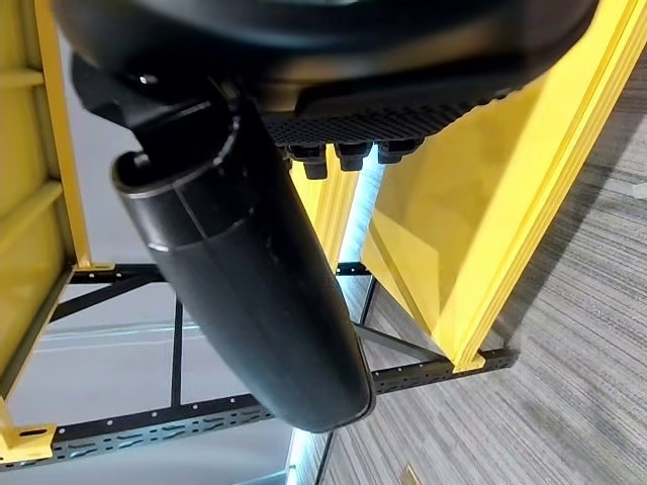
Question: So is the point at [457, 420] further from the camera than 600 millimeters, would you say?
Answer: Yes

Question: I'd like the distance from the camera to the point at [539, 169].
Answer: 479 millimeters

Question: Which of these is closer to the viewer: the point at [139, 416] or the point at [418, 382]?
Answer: The point at [139, 416]

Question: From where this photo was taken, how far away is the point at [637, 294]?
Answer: 538 millimeters

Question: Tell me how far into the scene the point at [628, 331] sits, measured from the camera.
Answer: 549 millimeters

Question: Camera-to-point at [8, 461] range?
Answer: 390 millimeters

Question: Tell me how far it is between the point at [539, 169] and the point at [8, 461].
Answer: 864 millimeters

